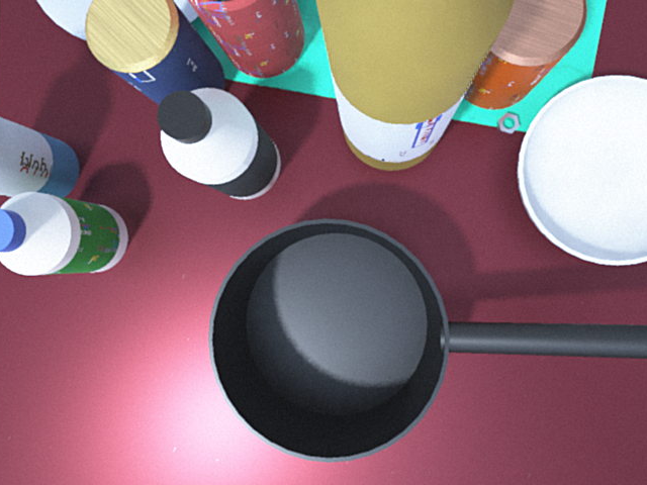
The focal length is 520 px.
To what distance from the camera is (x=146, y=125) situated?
48.0cm

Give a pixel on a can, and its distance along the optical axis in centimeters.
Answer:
(527, 51), 34.0 centimeters

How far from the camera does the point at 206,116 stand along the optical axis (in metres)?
0.313

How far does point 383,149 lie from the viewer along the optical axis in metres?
0.372

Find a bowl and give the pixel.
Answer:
(617,170)

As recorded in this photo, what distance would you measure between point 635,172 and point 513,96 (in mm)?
128

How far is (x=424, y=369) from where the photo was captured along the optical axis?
16.34 inches

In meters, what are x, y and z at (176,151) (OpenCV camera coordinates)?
(-0.097, -0.060, 0.343)

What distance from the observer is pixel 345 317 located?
0.453 meters

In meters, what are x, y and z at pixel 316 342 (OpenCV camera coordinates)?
(-0.006, 0.087, 0.455)

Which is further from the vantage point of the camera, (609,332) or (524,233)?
(524,233)

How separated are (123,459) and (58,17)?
400 mm

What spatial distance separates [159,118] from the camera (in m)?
0.314

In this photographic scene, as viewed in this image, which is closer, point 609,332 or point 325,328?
point 609,332

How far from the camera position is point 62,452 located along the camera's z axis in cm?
47.7

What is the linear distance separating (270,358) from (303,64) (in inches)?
10.39

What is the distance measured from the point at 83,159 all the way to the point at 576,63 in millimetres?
450

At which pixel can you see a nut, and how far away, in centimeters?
(512, 119), 44.3 centimeters

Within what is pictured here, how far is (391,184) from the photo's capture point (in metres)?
0.458
